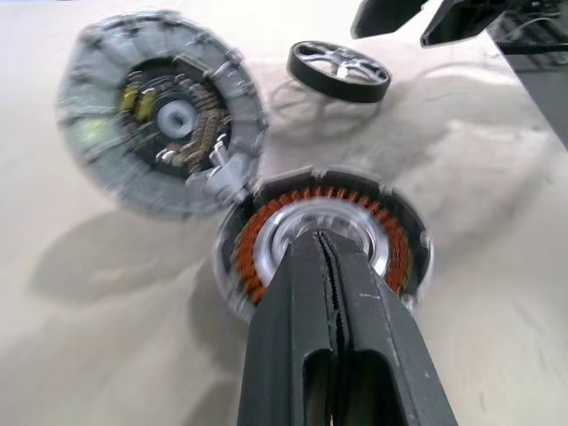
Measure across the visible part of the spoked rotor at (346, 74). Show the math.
Real size ≈ 7.9 cm
Edge pixels: (288, 58), (387, 86)
Size in the image = √((387 − 288)² + (86 − 58)²) = 103 px
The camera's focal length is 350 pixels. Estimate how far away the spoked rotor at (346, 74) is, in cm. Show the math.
Depth = focal length × real size / size in the image = 350 × 7.9 / 103 = 26.8 cm
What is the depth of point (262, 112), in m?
0.182
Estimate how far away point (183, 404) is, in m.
0.136
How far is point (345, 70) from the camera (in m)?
0.266
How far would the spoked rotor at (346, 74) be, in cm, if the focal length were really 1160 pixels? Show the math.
Depth = focal length × real size / size in the image = 1160 × 7.9 / 103 = 89.0 cm
